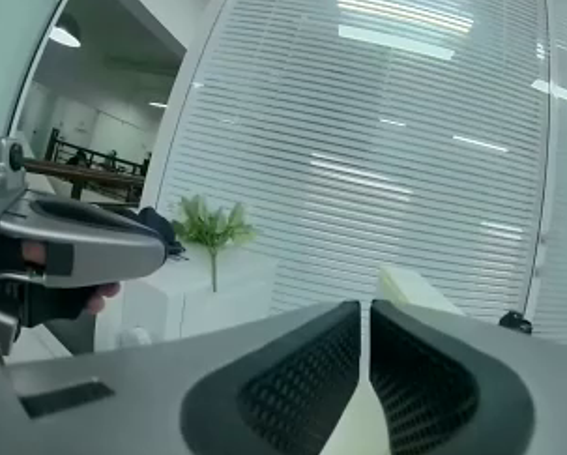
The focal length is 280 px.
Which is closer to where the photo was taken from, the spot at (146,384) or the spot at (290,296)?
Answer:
the spot at (146,384)
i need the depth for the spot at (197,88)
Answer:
78.5cm
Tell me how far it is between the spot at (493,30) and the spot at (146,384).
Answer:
103.5cm
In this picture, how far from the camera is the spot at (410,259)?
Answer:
67.5cm
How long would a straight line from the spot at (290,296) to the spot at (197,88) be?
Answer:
63.6cm
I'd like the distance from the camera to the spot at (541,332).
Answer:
59.1cm
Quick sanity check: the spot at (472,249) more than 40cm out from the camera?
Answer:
yes
